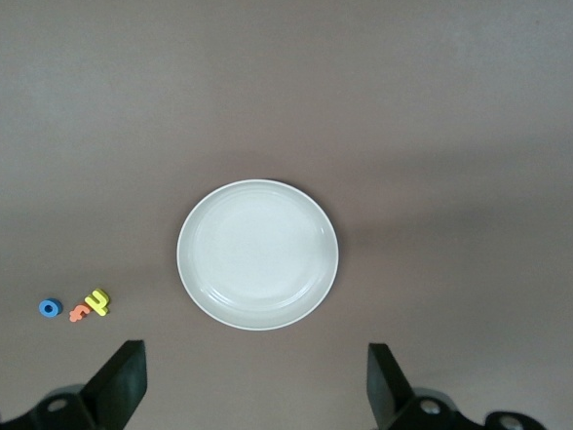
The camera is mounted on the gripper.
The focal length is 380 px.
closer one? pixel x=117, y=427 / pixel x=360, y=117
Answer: Pixel x=117, y=427
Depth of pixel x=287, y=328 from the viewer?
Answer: 517 mm
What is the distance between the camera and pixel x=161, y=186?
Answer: 462 mm
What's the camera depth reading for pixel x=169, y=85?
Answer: 431 mm
